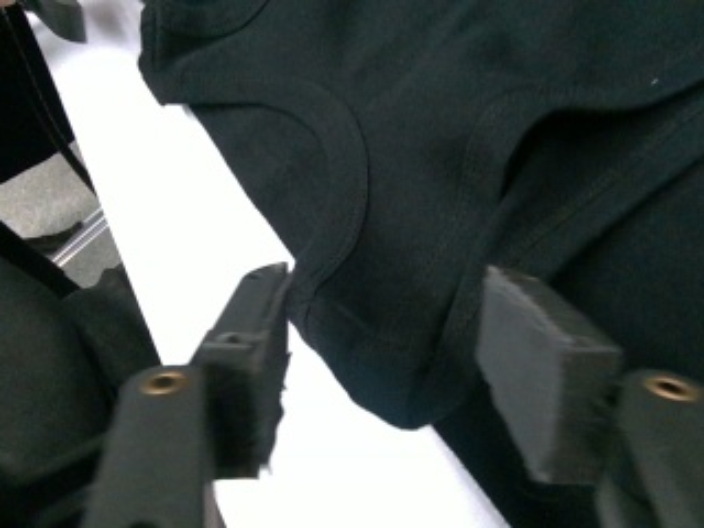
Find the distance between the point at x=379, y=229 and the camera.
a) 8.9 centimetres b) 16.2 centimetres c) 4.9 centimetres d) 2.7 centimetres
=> b
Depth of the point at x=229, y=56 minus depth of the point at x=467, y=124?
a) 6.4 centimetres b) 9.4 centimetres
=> a
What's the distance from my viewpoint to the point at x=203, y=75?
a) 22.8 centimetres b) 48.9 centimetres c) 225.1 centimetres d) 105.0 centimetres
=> a
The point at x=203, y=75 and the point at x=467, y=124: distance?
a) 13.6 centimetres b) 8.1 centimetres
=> a
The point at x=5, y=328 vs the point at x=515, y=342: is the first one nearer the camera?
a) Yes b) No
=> b
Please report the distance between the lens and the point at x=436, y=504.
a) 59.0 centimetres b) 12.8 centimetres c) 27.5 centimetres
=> b
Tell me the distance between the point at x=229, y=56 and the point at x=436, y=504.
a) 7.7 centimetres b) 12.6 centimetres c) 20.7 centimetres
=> c
